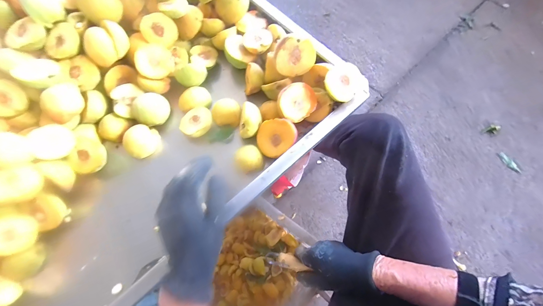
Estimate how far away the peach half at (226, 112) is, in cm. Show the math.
Endpoints: (211, 112), (240, 112)
Real size ≈ 5.5 cm
Size in the image = 240 - 211 = 29 px
Focal length ≈ 240 px
Depth = focal length × real size / size in the image = 240 × 5.5 / 29 = 45.5 cm
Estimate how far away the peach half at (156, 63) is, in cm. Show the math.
Endpoints: (133, 60), (174, 60)
Real size ≈ 7.7 cm
Size in the image = 174 - 133 = 41 px
Depth = focal length × real size / size in the image = 240 × 7.7 / 41 = 45.1 cm
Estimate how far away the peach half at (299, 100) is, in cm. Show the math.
Endpoints: (281, 113), (313, 89)
Real size ≈ 6.8 cm
Size in the image = √((313 - 281)² + (113 - 89)²) = 40 px
Depth = focal length × real size / size in the image = 240 × 6.8 / 40 = 40.8 cm
